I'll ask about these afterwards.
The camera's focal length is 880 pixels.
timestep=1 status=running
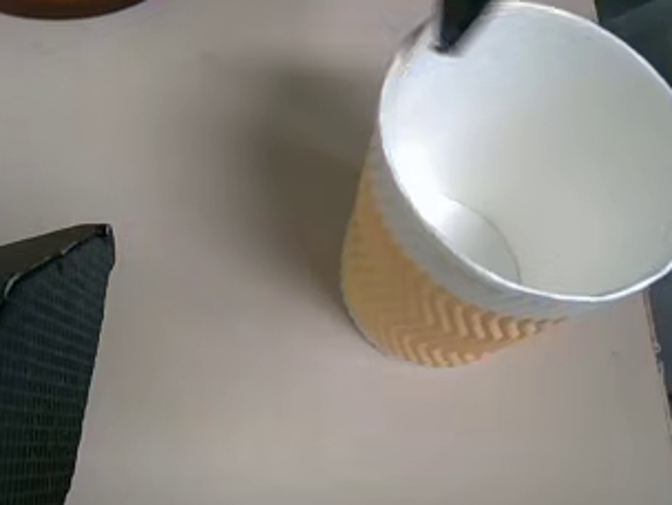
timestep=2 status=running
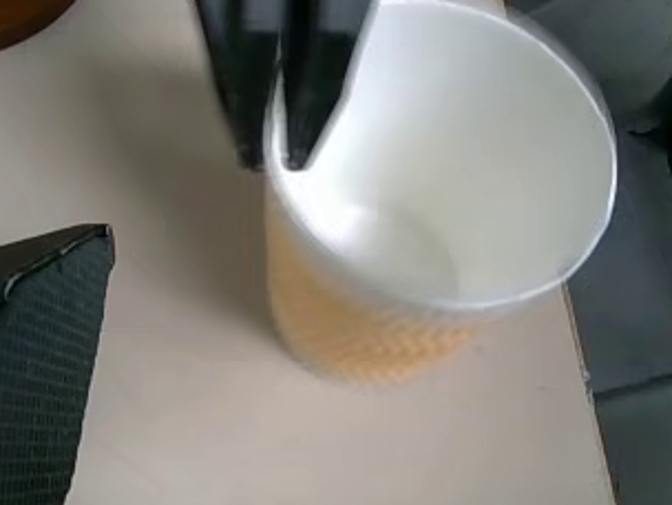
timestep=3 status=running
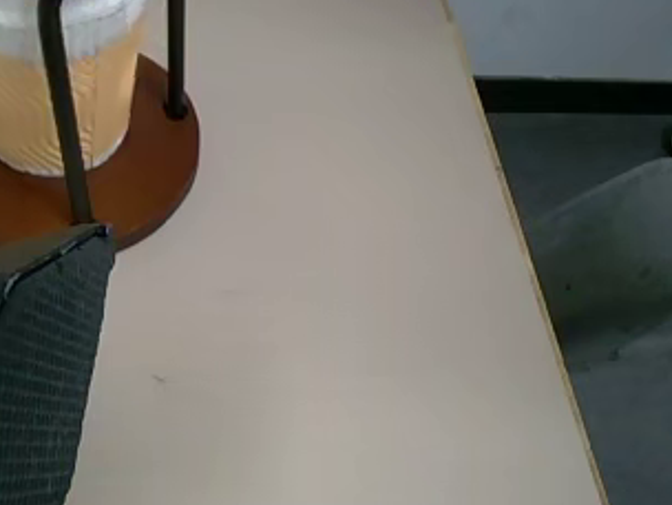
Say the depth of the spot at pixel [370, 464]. 11.0 inches
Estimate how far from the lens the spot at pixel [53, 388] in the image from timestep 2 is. 3.3 inches
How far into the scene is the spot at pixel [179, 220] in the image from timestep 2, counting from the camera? 10.0 inches
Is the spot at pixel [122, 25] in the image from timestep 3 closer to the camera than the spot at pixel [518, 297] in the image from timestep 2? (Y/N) N
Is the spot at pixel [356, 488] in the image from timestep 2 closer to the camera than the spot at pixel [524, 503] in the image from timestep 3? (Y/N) Y
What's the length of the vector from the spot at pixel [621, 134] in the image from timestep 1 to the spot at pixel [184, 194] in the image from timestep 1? 5.0 inches
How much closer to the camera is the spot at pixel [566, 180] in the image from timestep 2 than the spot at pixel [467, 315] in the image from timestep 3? 4.8 inches
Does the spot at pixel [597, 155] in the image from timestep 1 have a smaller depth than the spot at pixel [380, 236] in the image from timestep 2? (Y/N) Y
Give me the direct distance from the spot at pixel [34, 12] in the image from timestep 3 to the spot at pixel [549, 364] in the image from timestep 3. 8.2 inches
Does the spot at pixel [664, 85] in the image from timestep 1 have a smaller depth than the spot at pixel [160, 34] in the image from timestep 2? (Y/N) Y
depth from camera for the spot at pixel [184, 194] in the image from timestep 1 10.4 inches
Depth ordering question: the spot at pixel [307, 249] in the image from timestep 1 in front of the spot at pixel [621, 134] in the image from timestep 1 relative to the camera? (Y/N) N
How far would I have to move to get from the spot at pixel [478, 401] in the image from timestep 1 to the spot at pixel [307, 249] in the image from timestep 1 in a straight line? 2.7 inches
